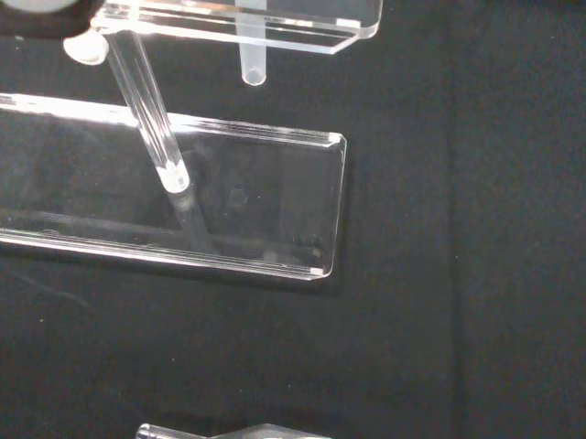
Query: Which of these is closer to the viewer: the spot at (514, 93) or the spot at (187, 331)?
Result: The spot at (187, 331), it seems.
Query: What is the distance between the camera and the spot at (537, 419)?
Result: About 29.0 cm from the camera.
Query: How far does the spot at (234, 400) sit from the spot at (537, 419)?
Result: Somewhere around 15.6 cm.
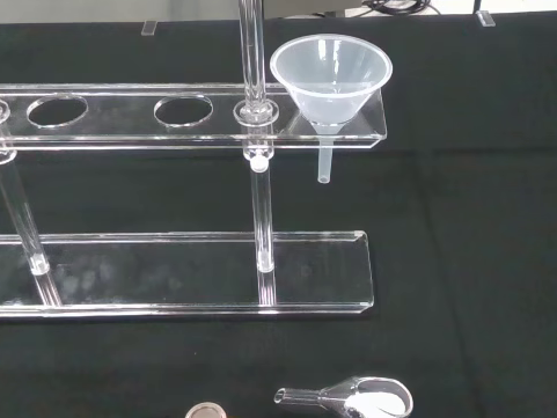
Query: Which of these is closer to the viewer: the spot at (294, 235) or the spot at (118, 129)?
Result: The spot at (118, 129), it seems.
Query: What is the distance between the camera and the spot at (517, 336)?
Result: About 61.0 cm from the camera.
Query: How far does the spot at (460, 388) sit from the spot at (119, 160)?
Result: Somewhere around 44.3 cm.
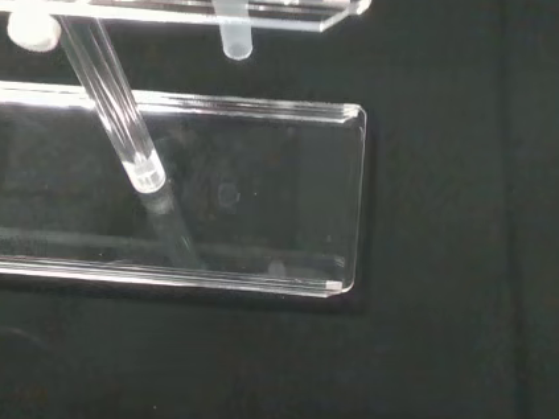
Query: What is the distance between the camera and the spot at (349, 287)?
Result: About 35.4 cm from the camera.
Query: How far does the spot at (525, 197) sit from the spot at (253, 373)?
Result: Somewhere around 14.8 cm.
